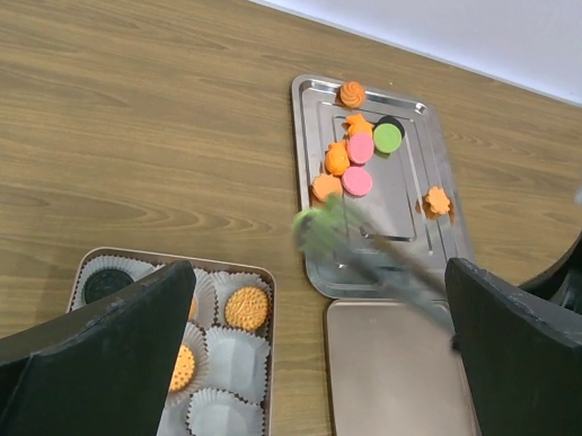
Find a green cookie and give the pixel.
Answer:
(316, 223)

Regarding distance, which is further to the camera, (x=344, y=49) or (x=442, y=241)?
(x=344, y=49)

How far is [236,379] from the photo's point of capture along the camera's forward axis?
0.422 meters

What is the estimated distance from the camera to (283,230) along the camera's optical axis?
53.3cm

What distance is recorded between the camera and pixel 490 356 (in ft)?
0.352

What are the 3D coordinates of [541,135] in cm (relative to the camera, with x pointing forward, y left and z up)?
(80.7, -48.1, 15.8)

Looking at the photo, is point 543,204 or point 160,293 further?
point 543,204

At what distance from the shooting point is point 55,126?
1.636 ft

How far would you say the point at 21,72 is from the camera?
1.692 feet

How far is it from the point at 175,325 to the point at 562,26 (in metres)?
0.896

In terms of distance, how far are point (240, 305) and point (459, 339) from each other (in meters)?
0.340

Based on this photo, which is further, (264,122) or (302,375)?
(264,122)

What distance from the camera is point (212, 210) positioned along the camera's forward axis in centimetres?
51.5

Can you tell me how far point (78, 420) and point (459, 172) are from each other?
0.680 m

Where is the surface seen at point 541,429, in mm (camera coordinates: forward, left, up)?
(81, -48, -41)

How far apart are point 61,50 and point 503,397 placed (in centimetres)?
60.4

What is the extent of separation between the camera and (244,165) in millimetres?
557

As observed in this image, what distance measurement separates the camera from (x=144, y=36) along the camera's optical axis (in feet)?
1.960
